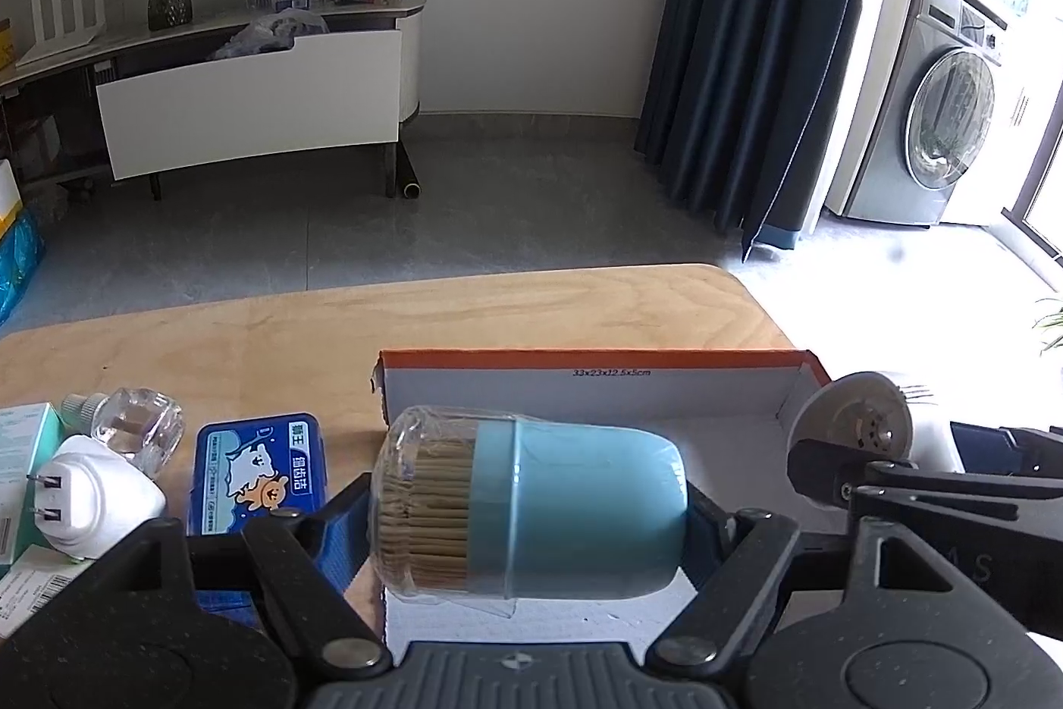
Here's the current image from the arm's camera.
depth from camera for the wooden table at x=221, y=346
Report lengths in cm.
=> 30.8 cm
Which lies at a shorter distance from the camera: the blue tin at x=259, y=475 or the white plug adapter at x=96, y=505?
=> The white plug adapter
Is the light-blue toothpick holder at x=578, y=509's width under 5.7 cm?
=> Yes
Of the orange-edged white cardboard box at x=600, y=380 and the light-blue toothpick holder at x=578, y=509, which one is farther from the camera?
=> The orange-edged white cardboard box
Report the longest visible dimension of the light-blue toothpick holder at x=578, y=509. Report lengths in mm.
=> 66 mm
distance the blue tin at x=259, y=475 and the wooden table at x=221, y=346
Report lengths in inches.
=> 5.2 in
